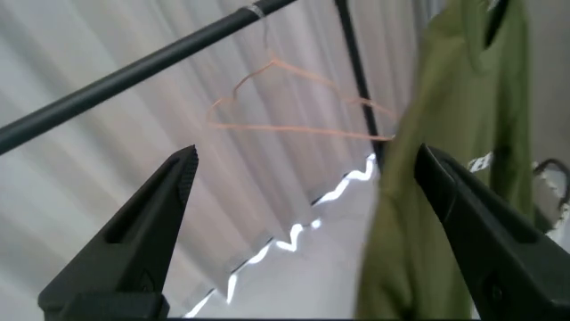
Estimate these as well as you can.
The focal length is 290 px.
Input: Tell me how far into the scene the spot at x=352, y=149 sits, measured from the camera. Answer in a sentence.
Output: It's roughly 1.66 meters from the lens.
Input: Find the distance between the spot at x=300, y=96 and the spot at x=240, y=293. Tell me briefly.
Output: roughly 0.98 meters
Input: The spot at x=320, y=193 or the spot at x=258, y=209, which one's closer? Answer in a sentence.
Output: Pretty sure it's the spot at x=258, y=209.
